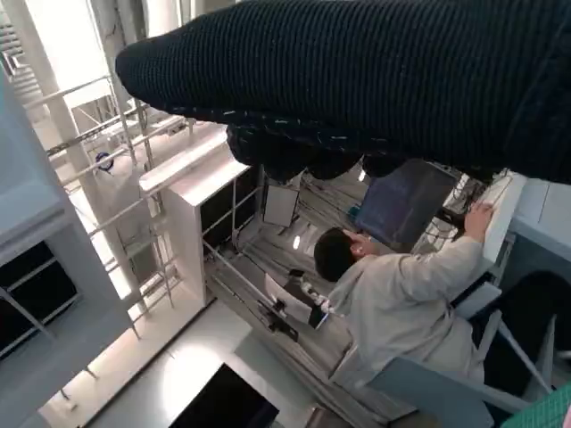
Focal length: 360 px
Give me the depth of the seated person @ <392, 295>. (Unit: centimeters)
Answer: Approx. 107.5 cm.
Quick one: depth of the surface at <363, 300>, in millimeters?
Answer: Approx. 1127 mm.
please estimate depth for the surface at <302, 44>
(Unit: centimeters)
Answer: Approx. 6.5 cm.
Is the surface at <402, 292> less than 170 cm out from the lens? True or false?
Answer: True.
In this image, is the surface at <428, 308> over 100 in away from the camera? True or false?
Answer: False.
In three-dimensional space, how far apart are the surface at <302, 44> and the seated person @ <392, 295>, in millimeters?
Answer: Approx. 1096 mm.
